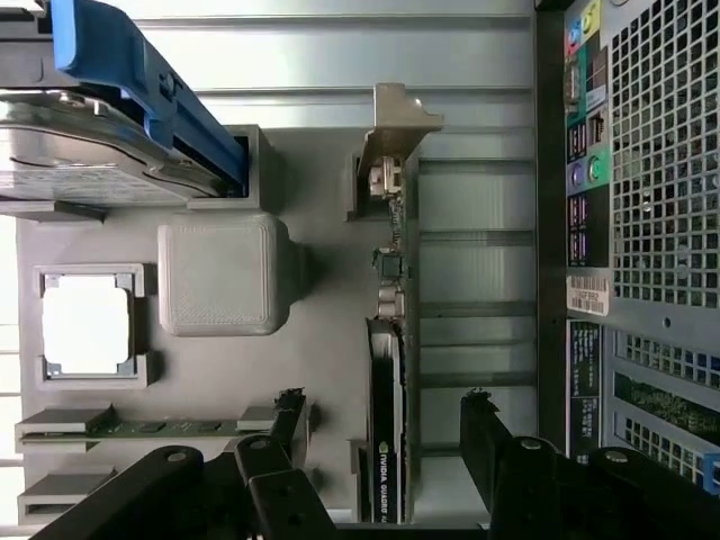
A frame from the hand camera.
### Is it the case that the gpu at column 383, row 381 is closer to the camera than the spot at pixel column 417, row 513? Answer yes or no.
Yes

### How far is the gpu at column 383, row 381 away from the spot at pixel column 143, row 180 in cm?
About 11.3cm

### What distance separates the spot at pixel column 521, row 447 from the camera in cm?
About 10.2cm

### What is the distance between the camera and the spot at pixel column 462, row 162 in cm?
About 24.4cm

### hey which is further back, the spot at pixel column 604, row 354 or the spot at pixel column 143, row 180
The spot at pixel column 604, row 354

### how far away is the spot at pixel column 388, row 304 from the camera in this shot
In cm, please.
About 17.2cm

